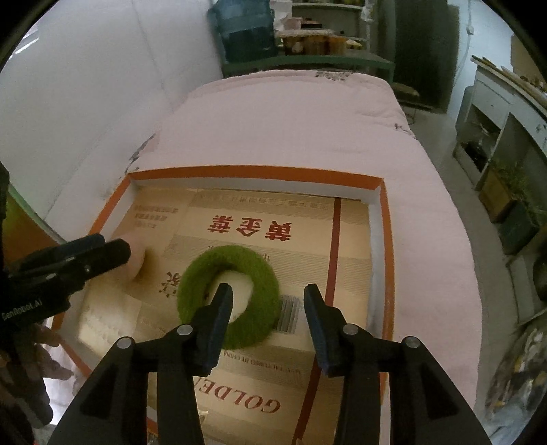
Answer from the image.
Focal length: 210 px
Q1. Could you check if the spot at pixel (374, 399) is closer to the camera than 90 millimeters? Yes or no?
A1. Yes

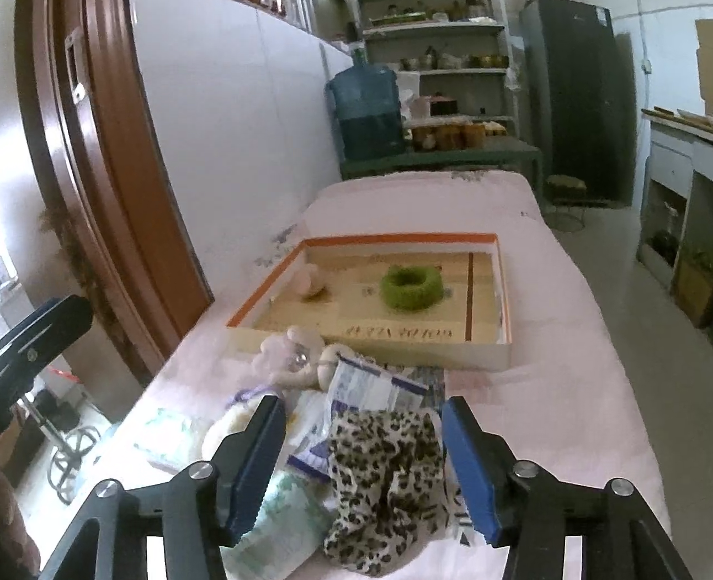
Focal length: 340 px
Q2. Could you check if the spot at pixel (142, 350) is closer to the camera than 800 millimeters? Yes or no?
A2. Yes

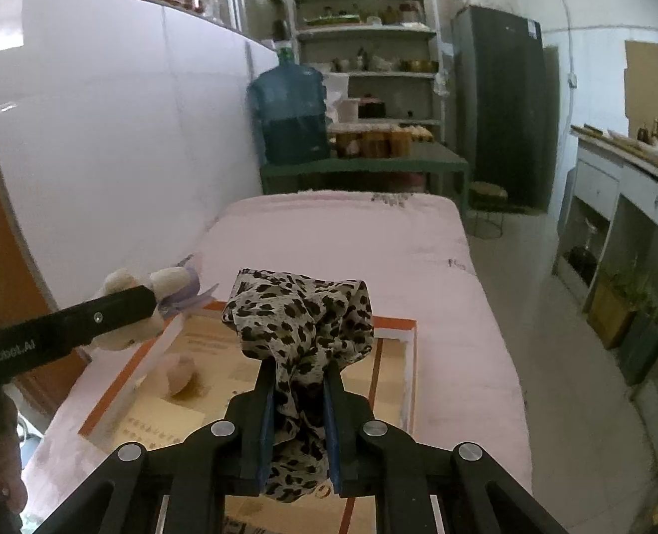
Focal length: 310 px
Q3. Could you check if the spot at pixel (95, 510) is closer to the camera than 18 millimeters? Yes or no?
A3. No

